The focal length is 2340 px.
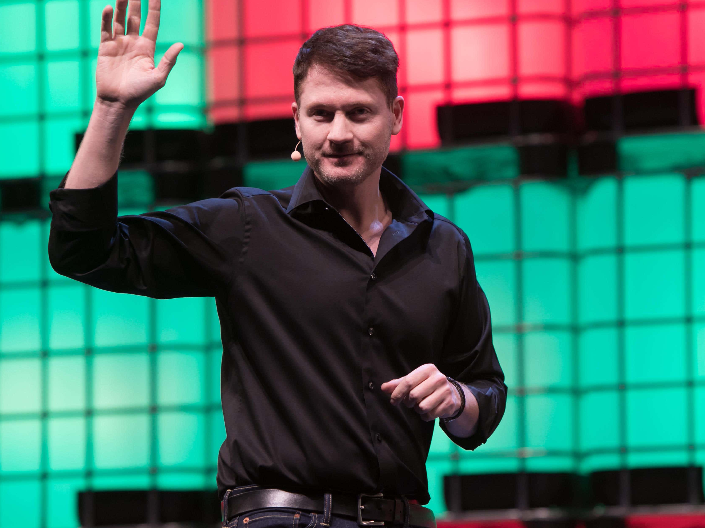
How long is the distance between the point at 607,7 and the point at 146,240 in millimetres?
10870

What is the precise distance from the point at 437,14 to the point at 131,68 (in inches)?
423

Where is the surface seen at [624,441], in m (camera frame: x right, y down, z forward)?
(1.72, 1.12, 14.72)

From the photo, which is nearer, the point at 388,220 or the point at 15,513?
the point at 388,220

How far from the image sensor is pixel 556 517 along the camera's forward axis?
14459 millimetres

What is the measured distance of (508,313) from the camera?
14.7m

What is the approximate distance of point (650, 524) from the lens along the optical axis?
47.7 ft

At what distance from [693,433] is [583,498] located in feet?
2.87

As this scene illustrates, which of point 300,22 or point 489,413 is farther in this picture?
point 300,22

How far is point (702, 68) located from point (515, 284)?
1.83m

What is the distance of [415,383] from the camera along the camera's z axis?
436 cm

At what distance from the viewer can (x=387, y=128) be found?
496 cm

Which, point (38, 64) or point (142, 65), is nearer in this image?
point (142, 65)

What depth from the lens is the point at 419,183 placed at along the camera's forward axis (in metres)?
15.1

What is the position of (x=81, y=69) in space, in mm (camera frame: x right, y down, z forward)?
(-1833, -1319, 15899)

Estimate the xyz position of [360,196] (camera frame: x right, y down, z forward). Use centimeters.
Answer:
(2, -15, 515)

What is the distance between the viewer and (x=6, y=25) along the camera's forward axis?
16.1 meters

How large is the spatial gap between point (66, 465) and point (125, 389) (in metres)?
0.63

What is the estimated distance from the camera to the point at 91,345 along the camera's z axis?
1547 cm

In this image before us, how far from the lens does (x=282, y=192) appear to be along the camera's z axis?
16.6 ft

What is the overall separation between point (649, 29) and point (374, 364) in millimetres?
10550
